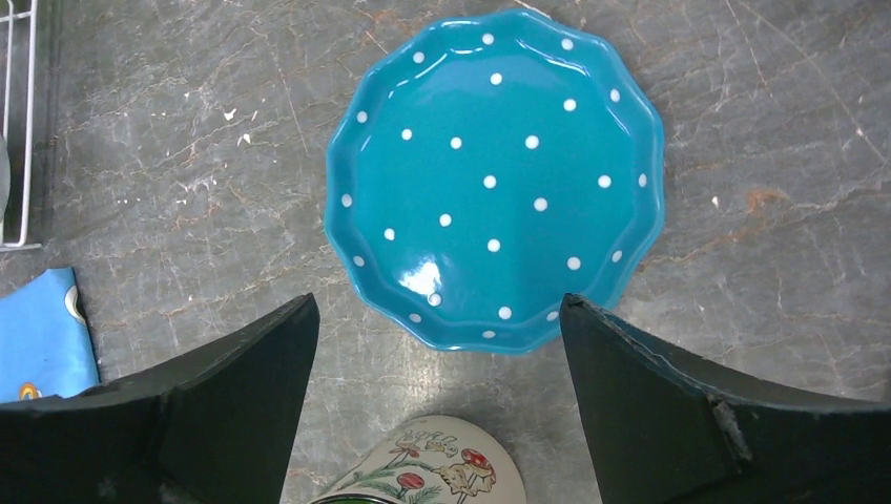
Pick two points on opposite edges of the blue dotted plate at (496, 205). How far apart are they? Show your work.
Real size ≈ 19.1 cm
Opposite edges: (328, 181), (661, 181)
Apparent size = 661 - 328 = 333 px
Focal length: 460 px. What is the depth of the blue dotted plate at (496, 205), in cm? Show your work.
Depth = focal length * real size / apparent size = 460 * 19.1 / 333 = 26.4 cm
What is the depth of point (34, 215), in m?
0.40
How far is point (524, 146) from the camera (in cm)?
26.5
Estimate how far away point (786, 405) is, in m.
0.06
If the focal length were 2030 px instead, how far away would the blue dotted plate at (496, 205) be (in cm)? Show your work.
Depth = focal length * real size / apparent size = 2030 * 19.1 / 333 = 116.4 cm
